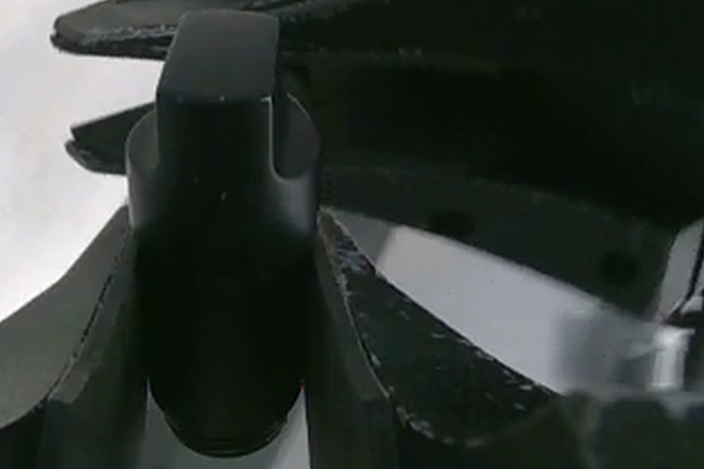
Could you tell me whether the dark cylindrical end fitting would fit into a gap 4 centimetres wide?
(a) Yes
(b) No
Answer:
(a)
what is distance of the dark cylindrical end fitting to the camera
(a) 14.0 centimetres
(b) 20.5 centimetres
(c) 30.2 centimetres
(d) 9.5 centimetres
Answer:
(d)
